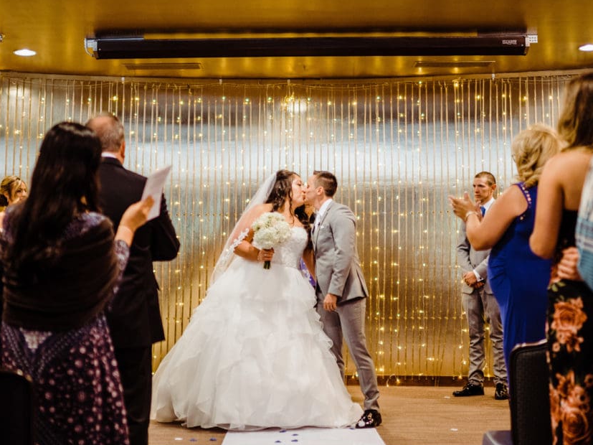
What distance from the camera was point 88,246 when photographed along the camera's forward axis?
7.30 ft

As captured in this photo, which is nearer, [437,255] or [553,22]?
[553,22]

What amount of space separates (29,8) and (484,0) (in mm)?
3387

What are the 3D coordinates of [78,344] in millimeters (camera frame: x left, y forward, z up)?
(743, 2260, -414)

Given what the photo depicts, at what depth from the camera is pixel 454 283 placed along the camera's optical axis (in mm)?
6867

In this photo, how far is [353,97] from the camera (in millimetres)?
7077

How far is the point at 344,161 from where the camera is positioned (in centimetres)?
702

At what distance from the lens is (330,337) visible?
5.10 metres

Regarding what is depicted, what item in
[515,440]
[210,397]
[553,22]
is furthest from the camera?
[553,22]

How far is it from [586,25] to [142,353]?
4433 millimetres

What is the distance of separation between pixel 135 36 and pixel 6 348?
12.6ft

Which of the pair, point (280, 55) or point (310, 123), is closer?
point (280, 55)

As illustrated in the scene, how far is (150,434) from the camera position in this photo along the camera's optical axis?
14.5ft

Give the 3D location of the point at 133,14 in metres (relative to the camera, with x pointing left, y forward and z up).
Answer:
(1.26, 5.17, 1.61)

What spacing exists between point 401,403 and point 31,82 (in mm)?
4886

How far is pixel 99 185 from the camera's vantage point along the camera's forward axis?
2.38m

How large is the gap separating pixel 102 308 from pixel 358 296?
268cm

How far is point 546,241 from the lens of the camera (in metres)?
2.15

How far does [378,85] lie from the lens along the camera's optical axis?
7050 millimetres

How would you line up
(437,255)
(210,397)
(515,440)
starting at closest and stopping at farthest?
1. (515,440)
2. (210,397)
3. (437,255)

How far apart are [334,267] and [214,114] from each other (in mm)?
2976

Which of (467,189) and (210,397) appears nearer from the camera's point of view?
(210,397)

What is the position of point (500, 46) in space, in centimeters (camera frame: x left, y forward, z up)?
(-169, 552, 146)
